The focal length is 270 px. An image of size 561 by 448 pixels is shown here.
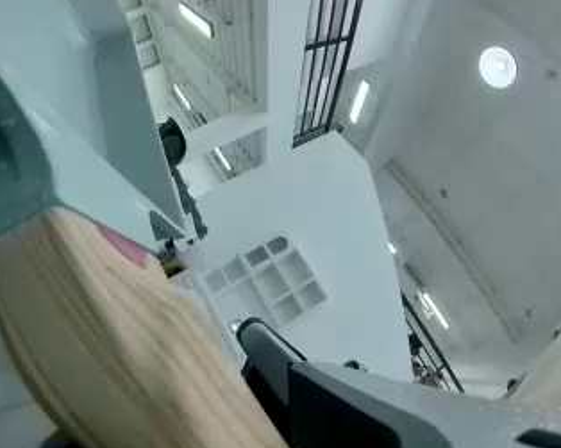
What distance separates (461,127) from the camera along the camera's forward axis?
4.101 metres

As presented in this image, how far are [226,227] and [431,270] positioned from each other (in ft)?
17.575

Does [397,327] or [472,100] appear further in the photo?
[472,100]

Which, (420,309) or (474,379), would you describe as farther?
(420,309)

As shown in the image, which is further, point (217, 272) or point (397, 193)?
point (397, 193)

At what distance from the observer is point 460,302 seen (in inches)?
223.87

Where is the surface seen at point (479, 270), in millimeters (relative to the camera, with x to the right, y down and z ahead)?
(4224, 925, 5054)

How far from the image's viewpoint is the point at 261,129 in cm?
342.7

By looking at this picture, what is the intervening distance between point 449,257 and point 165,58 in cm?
820.1

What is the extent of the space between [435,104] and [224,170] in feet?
13.442

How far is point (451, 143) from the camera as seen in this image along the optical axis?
14.621 ft

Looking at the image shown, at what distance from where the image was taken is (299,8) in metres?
2.115

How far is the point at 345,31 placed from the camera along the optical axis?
2.802 meters

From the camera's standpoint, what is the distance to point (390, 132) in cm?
514.8

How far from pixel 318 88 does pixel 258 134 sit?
103.4 cm

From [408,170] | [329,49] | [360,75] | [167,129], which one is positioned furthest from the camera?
[408,170]

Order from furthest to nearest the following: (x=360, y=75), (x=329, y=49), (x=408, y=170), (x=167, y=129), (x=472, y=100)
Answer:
(x=408, y=170), (x=360, y=75), (x=472, y=100), (x=329, y=49), (x=167, y=129)

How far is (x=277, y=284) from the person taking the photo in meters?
2.961

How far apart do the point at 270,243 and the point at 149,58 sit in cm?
613.6

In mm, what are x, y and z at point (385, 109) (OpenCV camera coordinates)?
(1849, -2004, 4474)

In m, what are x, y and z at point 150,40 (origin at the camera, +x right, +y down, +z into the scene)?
(-3.208, -4.825, 5.752)

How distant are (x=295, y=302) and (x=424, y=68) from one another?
13.819 ft

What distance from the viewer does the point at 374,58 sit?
3671mm
